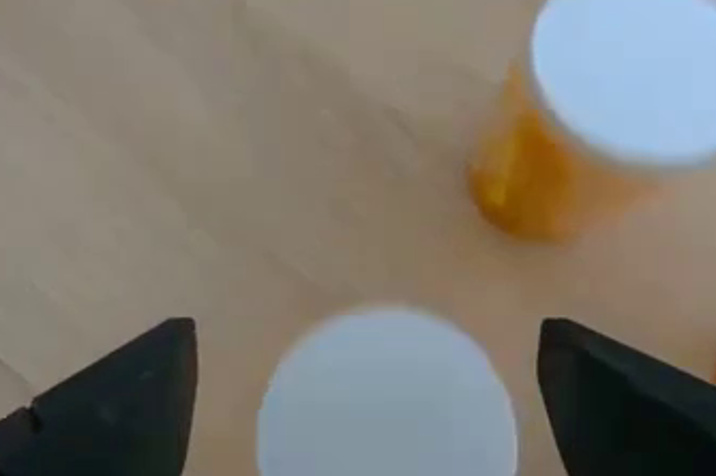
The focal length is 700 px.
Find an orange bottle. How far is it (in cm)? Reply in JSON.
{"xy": [631, 95], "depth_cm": 13.5}
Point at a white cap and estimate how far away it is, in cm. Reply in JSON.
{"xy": [384, 417], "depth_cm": 11.9}
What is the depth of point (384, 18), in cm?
21.7
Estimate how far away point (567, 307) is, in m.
0.192
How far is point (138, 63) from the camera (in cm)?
21.2
